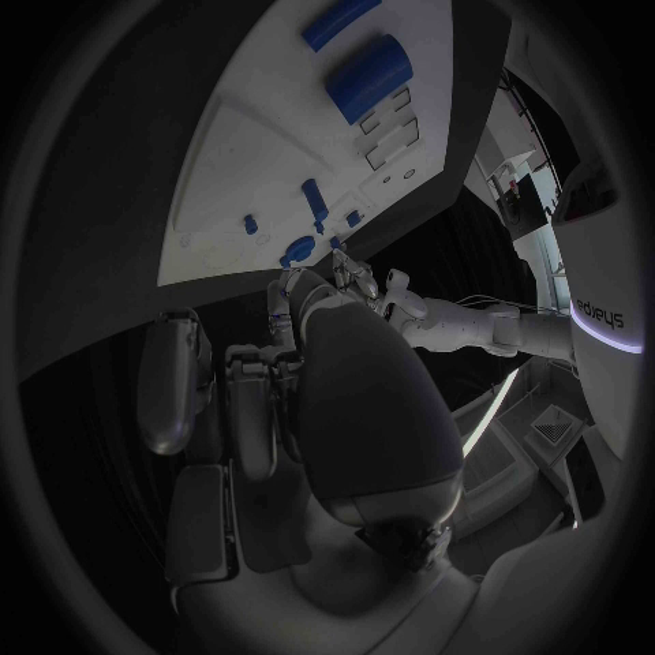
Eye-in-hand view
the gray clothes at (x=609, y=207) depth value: not visible
